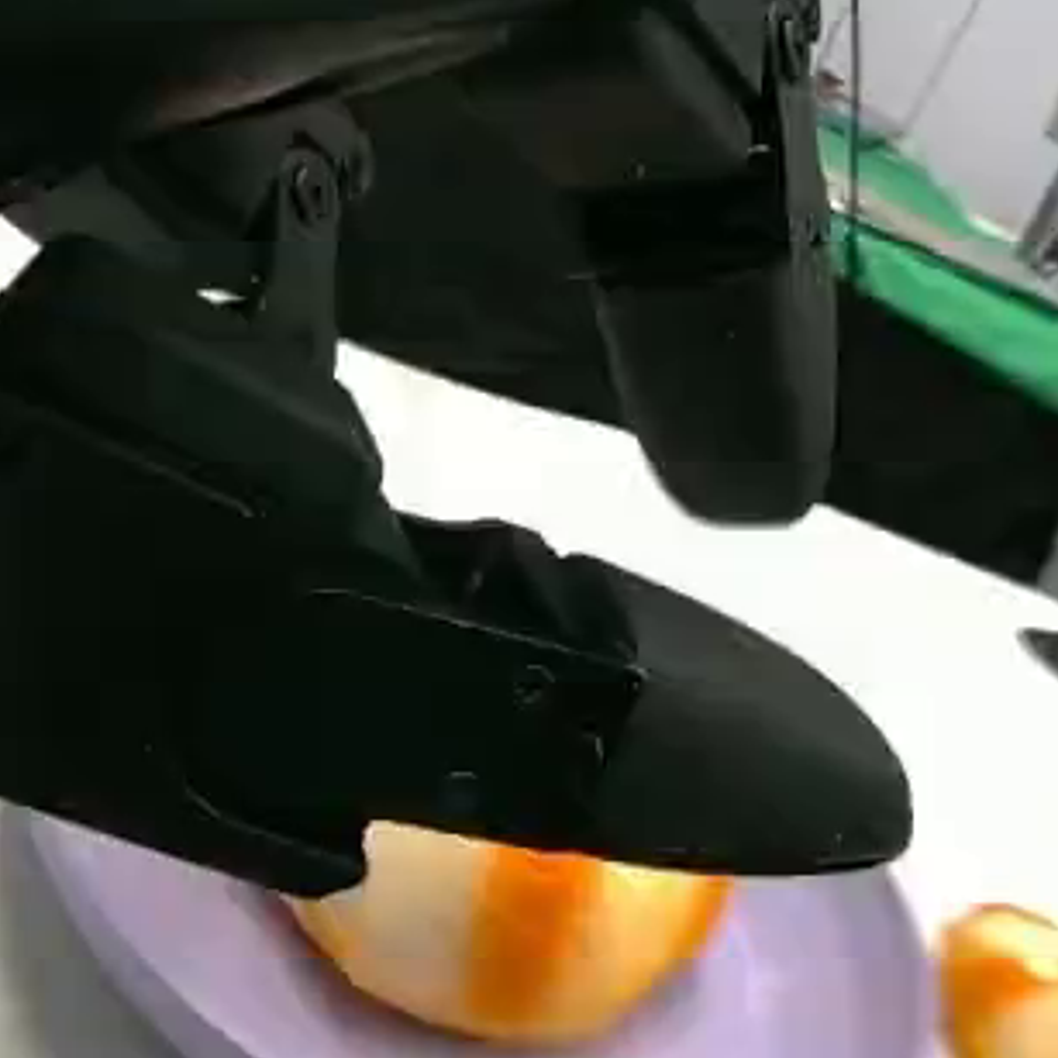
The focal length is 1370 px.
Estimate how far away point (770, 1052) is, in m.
0.275
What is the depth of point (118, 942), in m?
0.200
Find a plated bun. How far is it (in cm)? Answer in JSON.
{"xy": [515, 932], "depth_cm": 22.7}
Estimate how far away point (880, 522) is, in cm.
95.7
